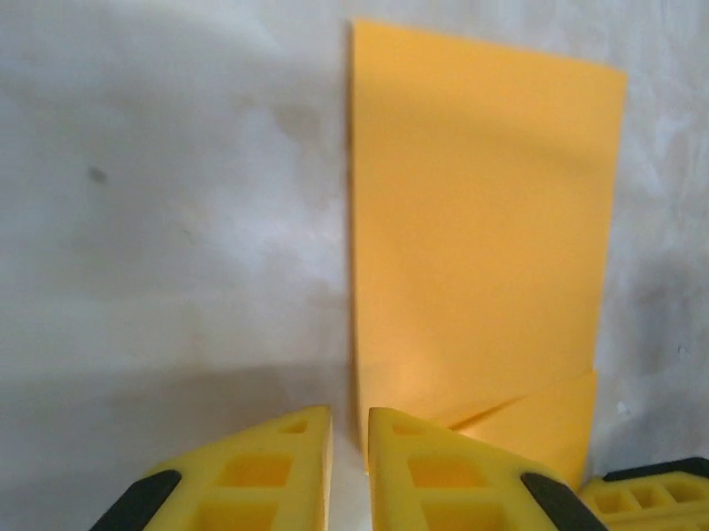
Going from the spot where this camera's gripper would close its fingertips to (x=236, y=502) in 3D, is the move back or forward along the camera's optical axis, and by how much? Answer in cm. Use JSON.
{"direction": "back", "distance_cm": 3.6}

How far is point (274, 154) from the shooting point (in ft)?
0.27

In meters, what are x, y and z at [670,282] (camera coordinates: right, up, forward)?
(0.135, -0.006, 0.179)

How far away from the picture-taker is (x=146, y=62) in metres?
0.07

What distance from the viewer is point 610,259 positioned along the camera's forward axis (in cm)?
15.1

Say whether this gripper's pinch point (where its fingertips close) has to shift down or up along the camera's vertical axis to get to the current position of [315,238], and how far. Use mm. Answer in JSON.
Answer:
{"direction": "up", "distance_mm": 41}

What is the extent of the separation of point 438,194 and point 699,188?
148mm

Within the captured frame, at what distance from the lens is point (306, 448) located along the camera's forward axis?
0.07 meters

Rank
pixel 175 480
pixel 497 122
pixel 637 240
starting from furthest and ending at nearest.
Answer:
pixel 637 240 → pixel 497 122 → pixel 175 480

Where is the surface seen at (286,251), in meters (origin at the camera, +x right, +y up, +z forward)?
(-0.012, 0.003, 0.086)

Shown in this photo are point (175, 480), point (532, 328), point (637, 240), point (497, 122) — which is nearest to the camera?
point (175, 480)

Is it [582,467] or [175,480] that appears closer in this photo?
[175,480]

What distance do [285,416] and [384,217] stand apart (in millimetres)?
47

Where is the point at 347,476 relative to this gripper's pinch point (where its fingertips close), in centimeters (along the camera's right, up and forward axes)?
(-0.1, -1.5, 1.0)

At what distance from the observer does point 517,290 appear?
0.13m

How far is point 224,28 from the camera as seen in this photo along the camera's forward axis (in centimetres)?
7.4

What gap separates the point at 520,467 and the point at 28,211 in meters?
0.08

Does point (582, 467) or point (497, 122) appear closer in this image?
point (497, 122)

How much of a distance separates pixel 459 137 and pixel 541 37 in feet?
0.13

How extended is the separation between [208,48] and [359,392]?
7.6cm

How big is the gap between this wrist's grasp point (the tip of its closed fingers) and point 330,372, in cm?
1.3

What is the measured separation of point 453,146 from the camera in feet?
0.34

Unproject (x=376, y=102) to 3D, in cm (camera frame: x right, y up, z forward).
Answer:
(0.6, 3.5, 9.2)

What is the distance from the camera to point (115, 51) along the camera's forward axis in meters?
0.07

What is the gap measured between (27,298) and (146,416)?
2.8 cm

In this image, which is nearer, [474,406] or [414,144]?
[414,144]

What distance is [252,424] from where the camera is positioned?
88 mm
